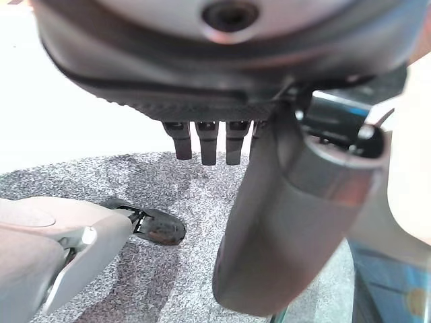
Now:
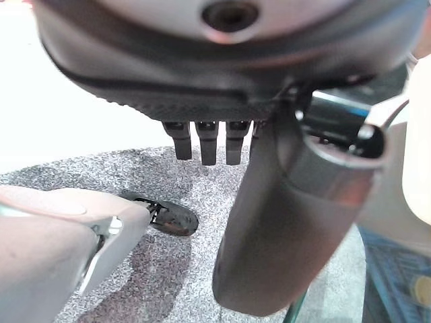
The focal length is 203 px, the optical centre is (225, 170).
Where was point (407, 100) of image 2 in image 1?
[393, 109]
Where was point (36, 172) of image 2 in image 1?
[16, 178]
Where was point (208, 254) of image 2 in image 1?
[195, 264]
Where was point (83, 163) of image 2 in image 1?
[66, 169]
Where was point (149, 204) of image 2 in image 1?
[132, 213]
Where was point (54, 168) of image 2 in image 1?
[35, 174]
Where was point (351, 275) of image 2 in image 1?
[343, 285]
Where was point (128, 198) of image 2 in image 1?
[111, 206]
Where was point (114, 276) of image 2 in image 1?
[95, 288]
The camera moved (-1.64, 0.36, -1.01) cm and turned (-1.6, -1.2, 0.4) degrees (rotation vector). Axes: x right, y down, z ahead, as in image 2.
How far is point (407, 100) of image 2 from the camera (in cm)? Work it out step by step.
In image 1: (393, 109)
Lens distortion: small
Corrected for the turn = (393, 109) rotated by (1.6, 1.2, -0.4) degrees = (401, 100)
Disparity in x = 401 - 407 = -6 px, too small to triangulate
Depth by eye ≈ 24.3 cm
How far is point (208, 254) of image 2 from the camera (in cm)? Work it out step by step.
In image 1: (195, 264)
Lens distortion: small
Corrected for the turn = (195, 264) rotated by (1.6, 1.2, -0.4) degrees = (200, 257)
Disparity in x = 200 - 208 = -8 px, too small to triangulate
Depth by eye ≈ 48.9 cm
